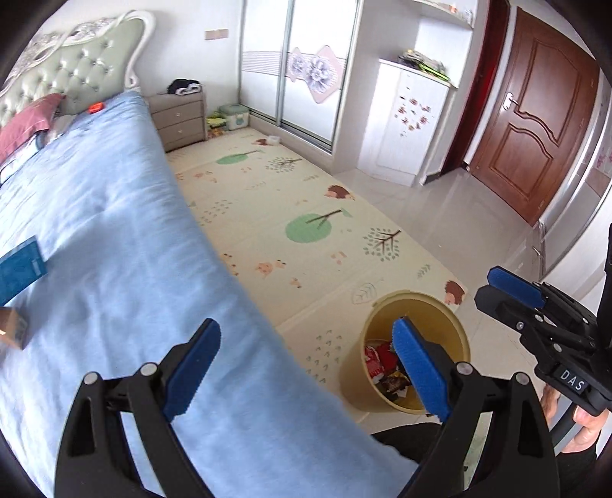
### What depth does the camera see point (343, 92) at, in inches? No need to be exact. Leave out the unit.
38

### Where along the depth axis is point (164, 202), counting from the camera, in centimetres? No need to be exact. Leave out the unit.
26

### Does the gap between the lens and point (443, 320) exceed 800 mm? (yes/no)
No.

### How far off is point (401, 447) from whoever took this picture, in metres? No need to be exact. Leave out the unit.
0.22

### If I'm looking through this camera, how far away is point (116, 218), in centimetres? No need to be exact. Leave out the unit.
23

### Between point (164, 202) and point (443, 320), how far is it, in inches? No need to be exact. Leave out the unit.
24

